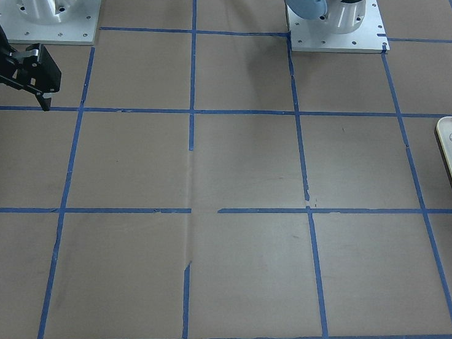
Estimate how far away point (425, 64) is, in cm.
107.9
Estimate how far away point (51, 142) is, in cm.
91.2
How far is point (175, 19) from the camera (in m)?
1.106
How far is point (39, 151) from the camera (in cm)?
90.5
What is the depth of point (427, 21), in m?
1.150
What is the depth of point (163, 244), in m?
0.817
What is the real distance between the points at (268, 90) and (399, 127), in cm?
31.0
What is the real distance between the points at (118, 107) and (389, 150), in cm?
61.2
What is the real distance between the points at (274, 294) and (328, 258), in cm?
12.6
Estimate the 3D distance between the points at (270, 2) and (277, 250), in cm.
67.5
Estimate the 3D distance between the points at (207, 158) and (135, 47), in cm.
35.5
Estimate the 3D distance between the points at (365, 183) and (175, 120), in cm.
43.1
